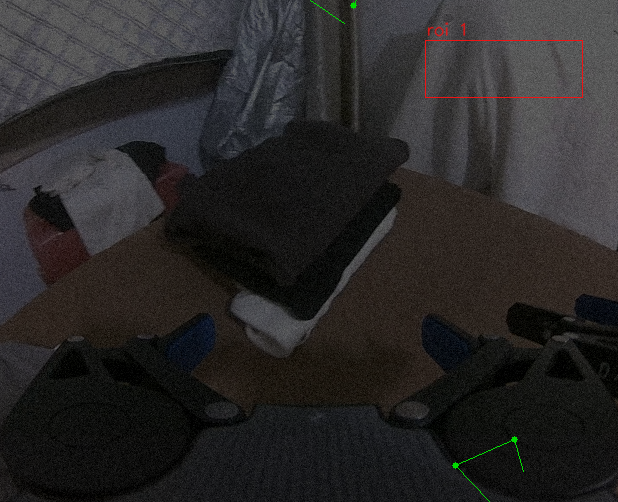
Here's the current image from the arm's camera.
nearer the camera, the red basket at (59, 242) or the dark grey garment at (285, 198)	The dark grey garment
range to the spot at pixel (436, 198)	76.5 cm
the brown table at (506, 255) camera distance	59.5 cm
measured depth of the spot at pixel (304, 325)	43.6 cm
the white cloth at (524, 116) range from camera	76.0 cm
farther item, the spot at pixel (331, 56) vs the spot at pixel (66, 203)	The spot at pixel (331, 56)
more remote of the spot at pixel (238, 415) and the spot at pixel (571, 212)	The spot at pixel (571, 212)
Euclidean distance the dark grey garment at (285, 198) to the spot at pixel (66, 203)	50.4 cm
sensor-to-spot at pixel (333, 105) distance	135.8 cm
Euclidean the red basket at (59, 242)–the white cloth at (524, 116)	126.0 cm
